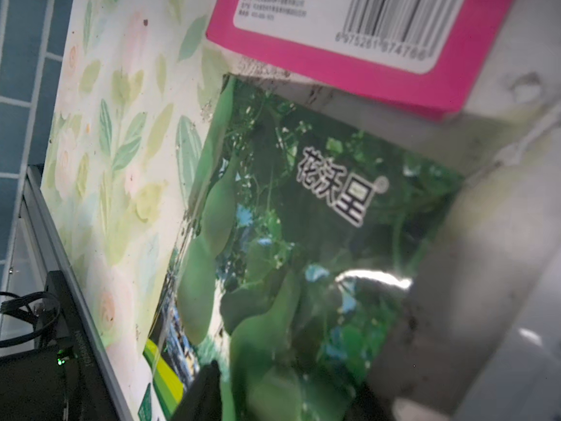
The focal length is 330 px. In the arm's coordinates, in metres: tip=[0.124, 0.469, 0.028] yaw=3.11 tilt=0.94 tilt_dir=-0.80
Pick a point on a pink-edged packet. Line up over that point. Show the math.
Pink-edged packet: pixel (433, 93)
Going straight down, the gripper lands at: (303, 361)
Offset right in the image ≈ 0.045 m
Offset up in the image ≈ 0.071 m
Image right, in the arm's axes = (cos(yaw), sin(yaw)) = (cos(3.11), sin(3.11)) = (-1.000, 0.032)
Image up, in the arm's axes = (-sin(yaw), cos(yaw)) = (-0.032, -1.000)
Move = offset right × image right + offset up × image up = 0.045 × (-1.000, 0.032) + 0.071 × (-0.032, -1.000) = (-0.047, -0.070) m
Goal = tip + move = (0.124, 0.469) + (-0.047, -0.070) = (0.077, 0.399) m
Distance to move = √((-0.047)² + (-0.070)²) = 0.084 m
Lined up already (within 0.02 m)? 0.084 ≥ 0.02, so no
